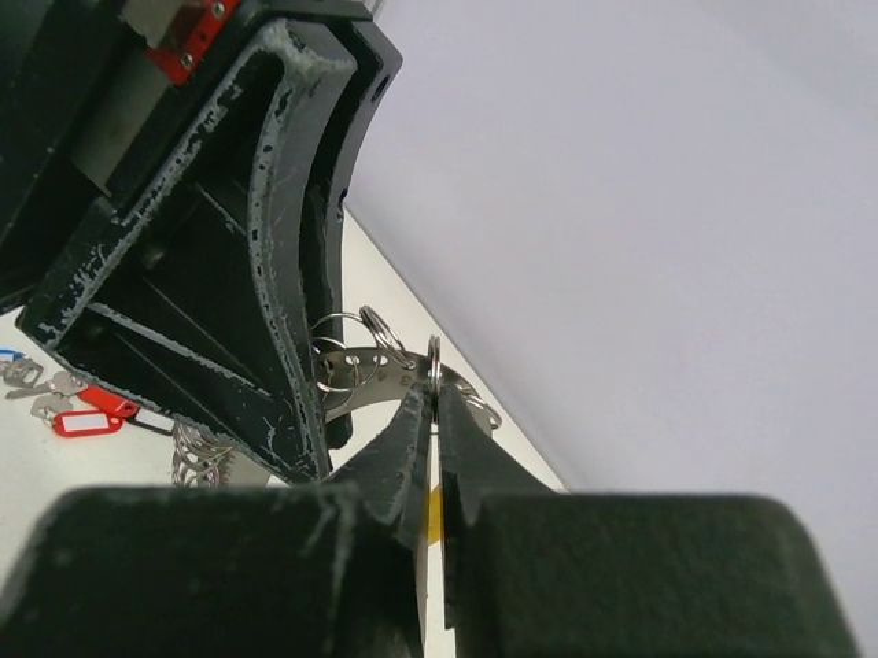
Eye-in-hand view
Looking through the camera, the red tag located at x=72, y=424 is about 40.6 centimeters away.
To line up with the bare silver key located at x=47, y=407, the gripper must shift left.
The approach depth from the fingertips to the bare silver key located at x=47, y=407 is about 13.1 centimeters.
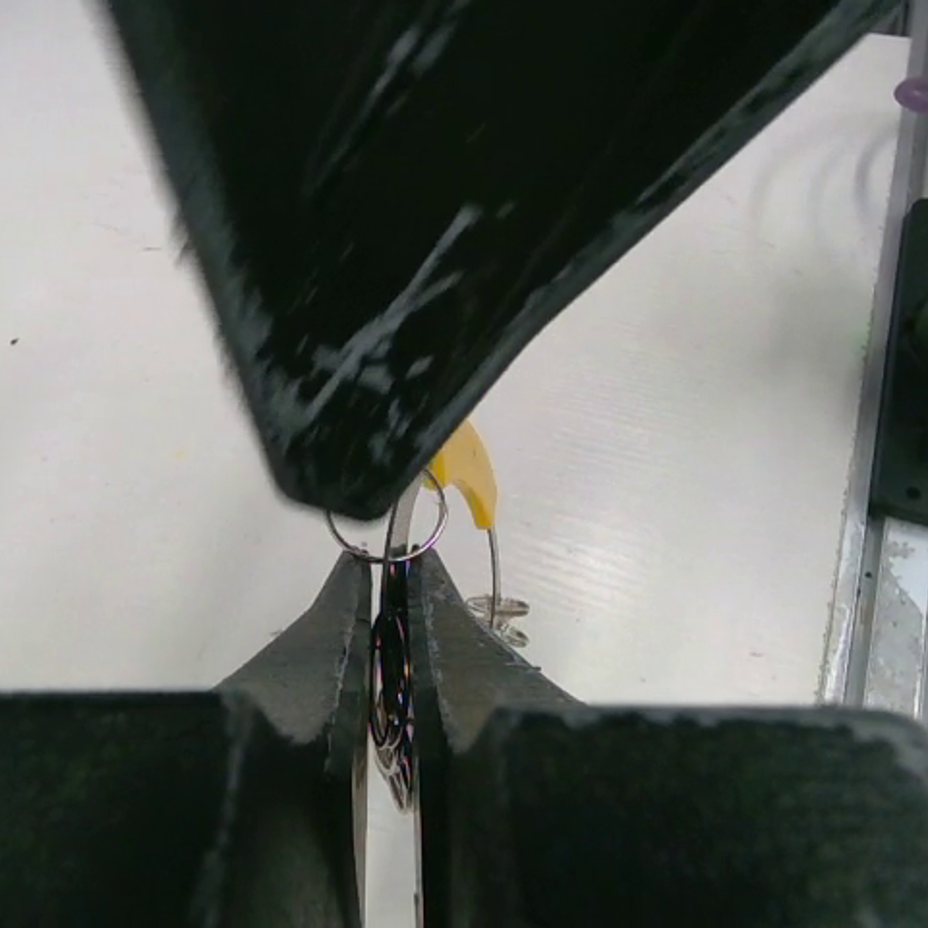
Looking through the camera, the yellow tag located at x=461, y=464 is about 18.1 centimeters away.
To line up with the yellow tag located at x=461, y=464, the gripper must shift right.
